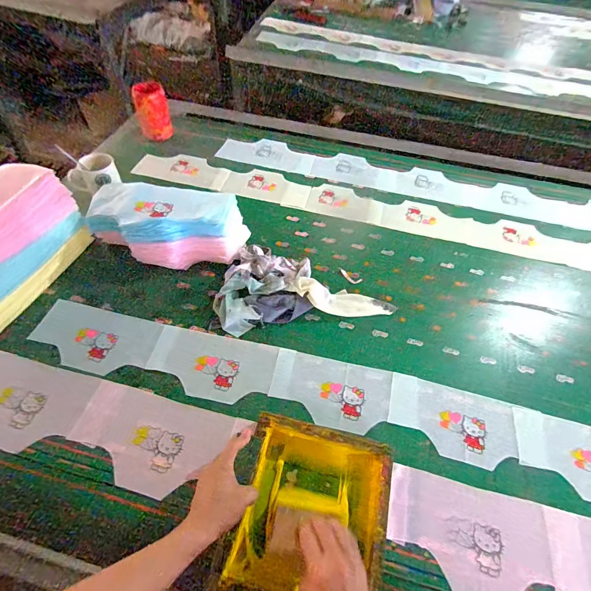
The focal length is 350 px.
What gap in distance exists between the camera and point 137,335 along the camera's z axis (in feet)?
2.36

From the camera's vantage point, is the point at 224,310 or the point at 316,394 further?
the point at 224,310

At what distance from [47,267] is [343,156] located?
34.29 inches

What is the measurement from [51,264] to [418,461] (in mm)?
851

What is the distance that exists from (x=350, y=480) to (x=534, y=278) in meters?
0.66

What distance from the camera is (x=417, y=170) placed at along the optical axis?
1097 mm

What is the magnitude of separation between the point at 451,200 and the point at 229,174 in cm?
65.8

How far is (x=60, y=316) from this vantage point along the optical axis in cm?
73.2

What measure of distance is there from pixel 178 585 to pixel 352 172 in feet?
3.42

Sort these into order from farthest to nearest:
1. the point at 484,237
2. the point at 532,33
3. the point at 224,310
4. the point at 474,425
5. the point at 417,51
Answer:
1. the point at 532,33
2. the point at 417,51
3. the point at 484,237
4. the point at 224,310
5. the point at 474,425

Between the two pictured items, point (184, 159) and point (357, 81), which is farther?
point (357, 81)

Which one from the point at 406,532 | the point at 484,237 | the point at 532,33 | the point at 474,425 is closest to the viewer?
the point at 406,532

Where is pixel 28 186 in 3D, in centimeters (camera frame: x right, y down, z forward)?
(-52.7, -21.5, 68.7)

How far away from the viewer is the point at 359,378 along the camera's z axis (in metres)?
0.68

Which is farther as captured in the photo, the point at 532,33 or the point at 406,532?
the point at 532,33

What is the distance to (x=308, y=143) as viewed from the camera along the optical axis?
1357 millimetres

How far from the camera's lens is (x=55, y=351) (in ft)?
2.24

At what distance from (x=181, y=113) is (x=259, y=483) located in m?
1.23

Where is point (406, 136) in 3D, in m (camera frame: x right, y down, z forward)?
(0.521, -0.747, 1.635)

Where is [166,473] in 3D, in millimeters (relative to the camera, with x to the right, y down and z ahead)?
(-216, 297, 580)

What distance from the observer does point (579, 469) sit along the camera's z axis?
1.977ft

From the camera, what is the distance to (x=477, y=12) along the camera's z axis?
5.916 ft

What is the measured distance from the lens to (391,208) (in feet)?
3.26
